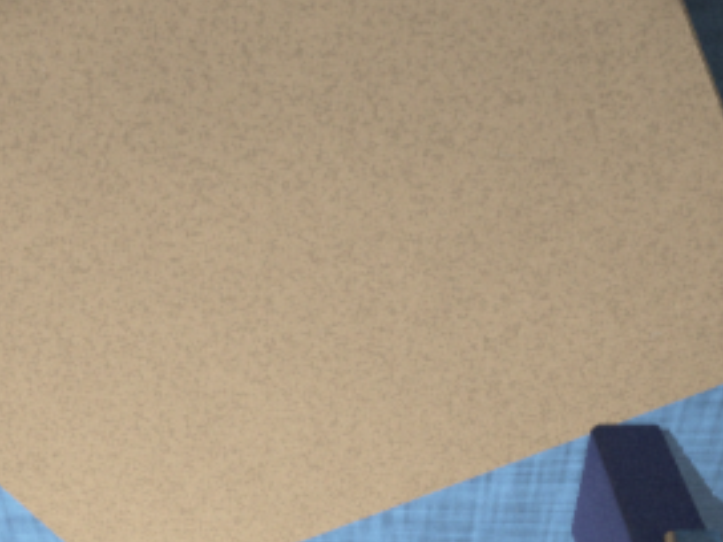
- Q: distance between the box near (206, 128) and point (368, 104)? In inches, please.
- 1.2 inches
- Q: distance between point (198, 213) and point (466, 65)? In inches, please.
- 2.4 inches
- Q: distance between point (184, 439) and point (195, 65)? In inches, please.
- 3.9 inches
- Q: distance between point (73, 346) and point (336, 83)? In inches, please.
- 3.5 inches
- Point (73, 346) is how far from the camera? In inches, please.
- 8.4 inches
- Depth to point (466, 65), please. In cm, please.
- 17.7 centimetres
